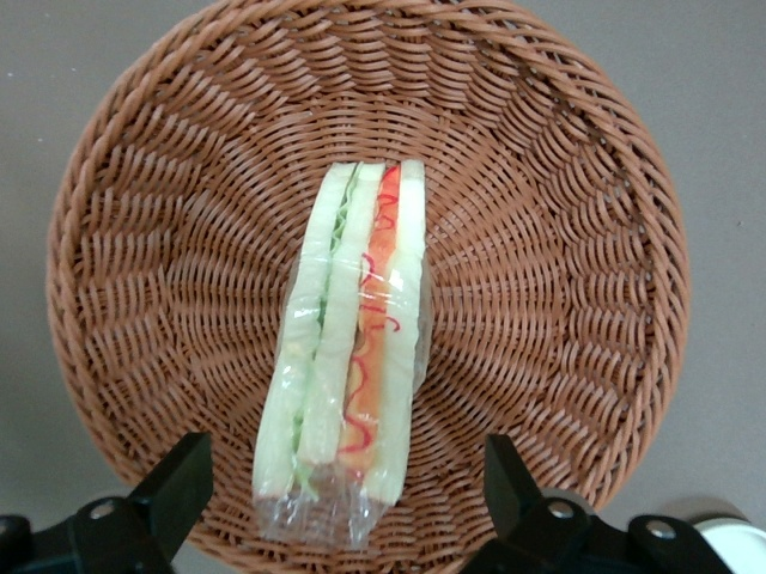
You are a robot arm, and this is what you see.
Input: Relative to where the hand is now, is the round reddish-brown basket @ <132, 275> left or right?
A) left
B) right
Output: A
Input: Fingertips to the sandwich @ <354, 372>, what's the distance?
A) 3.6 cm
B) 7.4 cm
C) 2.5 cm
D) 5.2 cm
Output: C
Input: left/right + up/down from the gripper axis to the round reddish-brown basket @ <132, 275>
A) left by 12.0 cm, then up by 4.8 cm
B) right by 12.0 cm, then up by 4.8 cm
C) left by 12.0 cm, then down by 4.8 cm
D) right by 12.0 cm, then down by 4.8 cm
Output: A
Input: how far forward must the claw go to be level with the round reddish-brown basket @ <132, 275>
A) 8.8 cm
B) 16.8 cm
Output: A
